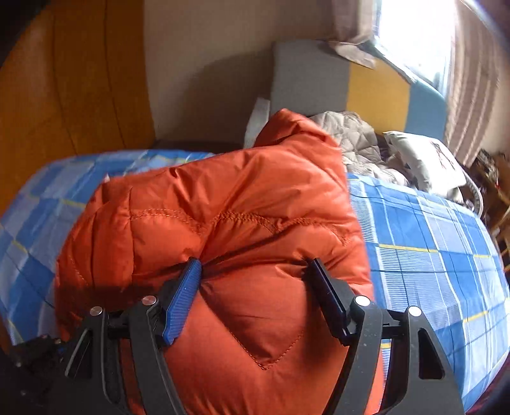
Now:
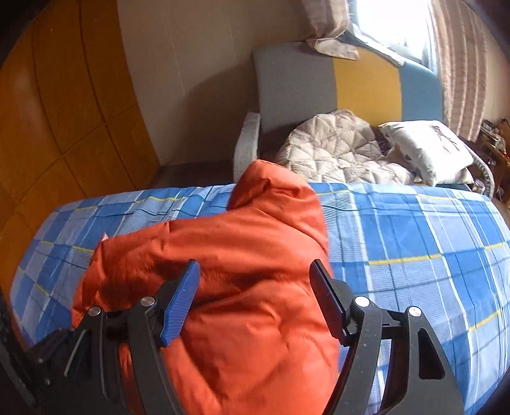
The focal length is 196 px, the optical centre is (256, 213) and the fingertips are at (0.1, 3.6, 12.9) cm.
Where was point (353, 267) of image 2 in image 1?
[365, 246]
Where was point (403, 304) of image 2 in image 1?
[409, 286]
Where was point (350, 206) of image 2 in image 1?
[361, 193]
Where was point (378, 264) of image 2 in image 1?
[386, 247]
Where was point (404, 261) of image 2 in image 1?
[408, 250]
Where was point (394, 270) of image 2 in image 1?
[400, 255]
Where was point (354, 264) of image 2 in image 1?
[367, 243]
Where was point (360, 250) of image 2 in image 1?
[370, 232]
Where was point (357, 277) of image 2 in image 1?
[369, 256]
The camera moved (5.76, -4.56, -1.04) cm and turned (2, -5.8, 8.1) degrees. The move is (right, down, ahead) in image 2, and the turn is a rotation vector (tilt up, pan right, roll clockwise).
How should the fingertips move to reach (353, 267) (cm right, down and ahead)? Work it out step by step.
Match in image 1: (365, 246)
Lens distortion: too large to triangulate
Depth by eye ≈ 25.2 cm
Right of the camera ≈ 14.1 cm
Down from the camera ≈ 7.7 cm
From the fingertips = (right, down, depth) − fingertips = (14.1, 7.7, 25.2) − (0.1, 3.6, 12.9) = (14.0, 4.1, 12.3) cm
Between the fingers? no
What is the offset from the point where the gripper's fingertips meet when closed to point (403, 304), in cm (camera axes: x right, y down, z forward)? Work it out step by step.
Match in image 1: (409, 286)
Lens distortion: too large to triangulate
Depth by eye ≈ 19.6 cm
Right of the camera ≈ 20.8 cm
Down from the camera ≈ 12.8 cm
From the fingertips = (right, down, depth) − fingertips = (20.8, 12.8, 19.6) − (0.1, 3.6, 12.9) = (20.7, 9.2, 6.7) cm
Between the fingers? no
